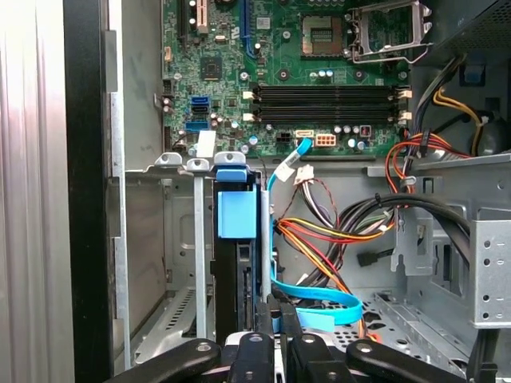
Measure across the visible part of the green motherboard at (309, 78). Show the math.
True size ~ 24.2 cm
Edges: (163, 78), (407, 78)
Size in pixels = 407 - 163 = 244 px
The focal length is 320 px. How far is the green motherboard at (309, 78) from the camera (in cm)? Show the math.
Distance from the camera = focal length * true size / size in pixels = 320 * 24.2 / 244 = 31.7 cm
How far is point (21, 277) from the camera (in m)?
0.341
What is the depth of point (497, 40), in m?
0.266
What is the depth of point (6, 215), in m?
0.337
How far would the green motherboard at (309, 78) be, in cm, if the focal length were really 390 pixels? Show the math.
Distance from the camera = focal length * true size / size in pixels = 390 * 24.2 / 244 = 38.7 cm
